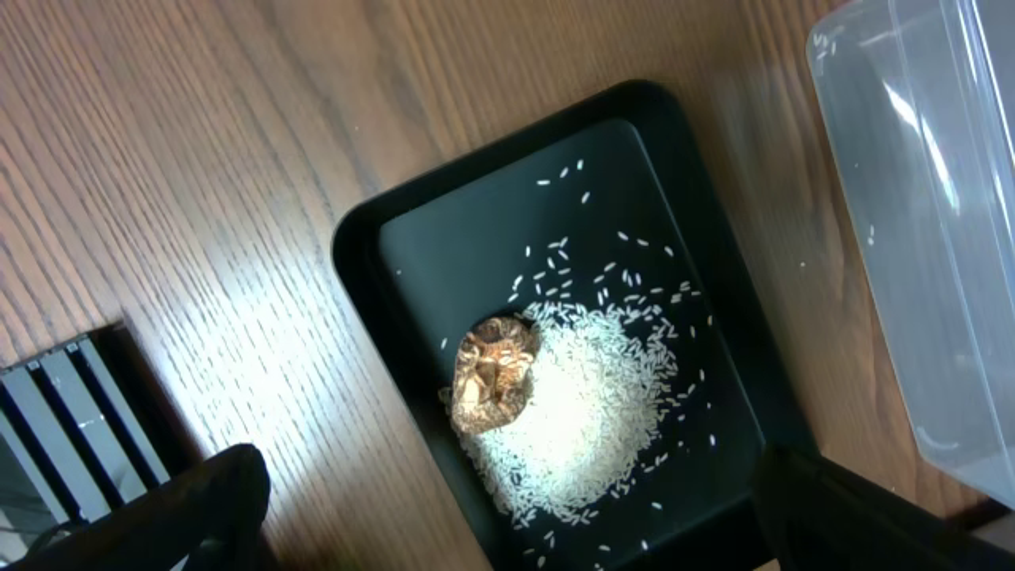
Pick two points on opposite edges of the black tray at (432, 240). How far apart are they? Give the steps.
True size ≈ 19.4 cm
Edges: (429, 444), (754, 294)
Size in the image = sqrt((754 - 429)^2 + (444 - 294)^2) = 358 px
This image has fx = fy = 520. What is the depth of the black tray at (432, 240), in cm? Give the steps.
Distance = focal length * true size / size in the image = 520 * 19.4 / 358 = 28.2 cm
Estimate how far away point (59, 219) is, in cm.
26.6
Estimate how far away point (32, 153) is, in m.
0.26
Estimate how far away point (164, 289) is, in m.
0.28
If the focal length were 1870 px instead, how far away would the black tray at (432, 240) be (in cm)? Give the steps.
Distance = focal length * true size / size in the image = 1870 * 19.4 / 358 = 101.3 cm
